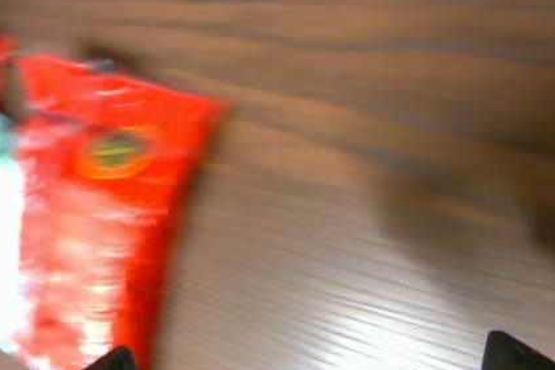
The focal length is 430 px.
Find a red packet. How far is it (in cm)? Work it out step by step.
Pixel: (114, 140)
Edges: (44, 368), (124, 76)
Apparent span = sqrt((124 - 44)^2 + (368 - 76)^2) = 303 px
Physical span: about 13.8 cm
Distance = focal length * physical span / apparent span = 430 * 13.8 / 303 = 19.6 cm
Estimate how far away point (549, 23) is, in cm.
12.2
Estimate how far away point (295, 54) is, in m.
0.164
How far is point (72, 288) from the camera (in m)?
0.185
